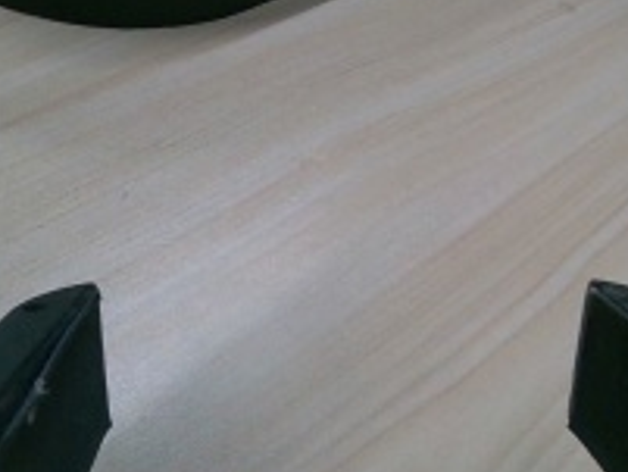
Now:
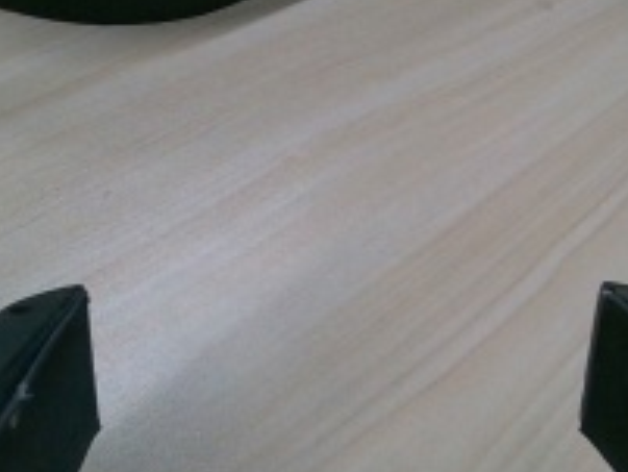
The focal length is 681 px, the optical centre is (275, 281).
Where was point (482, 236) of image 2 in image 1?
[502, 240]
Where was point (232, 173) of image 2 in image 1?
[250, 176]
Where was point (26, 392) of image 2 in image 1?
[42, 388]
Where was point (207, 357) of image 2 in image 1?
[222, 359]
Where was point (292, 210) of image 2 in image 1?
[310, 213]
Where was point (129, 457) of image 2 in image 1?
[143, 457]
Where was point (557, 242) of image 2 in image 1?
[579, 246]
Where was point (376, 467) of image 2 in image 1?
[391, 471]
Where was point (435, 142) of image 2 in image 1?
[455, 145]
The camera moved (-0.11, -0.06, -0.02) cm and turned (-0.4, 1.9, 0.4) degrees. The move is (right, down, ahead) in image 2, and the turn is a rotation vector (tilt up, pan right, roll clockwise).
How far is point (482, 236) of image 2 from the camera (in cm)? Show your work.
Same point in image 1: (502, 240)
Lens distortion: small
With the camera's turn undone = (502, 240) rotated by (0.4, -1.9, -0.4) degrees = (477, 234)
Shift in x = 477 − 482 = -5 px, too small to triangulate
Estimated depth ≈ 18.0 cm
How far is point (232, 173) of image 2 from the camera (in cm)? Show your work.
Same point in image 1: (250, 176)
Lens distortion: small
With the camera's turn undone = (250, 176) rotated by (0.4, -1.9, -0.4) degrees = (227, 171)
Shift in x = 227 − 232 = -5 px, too small to triangulate
Estimated depth ≈ 16.7 cm
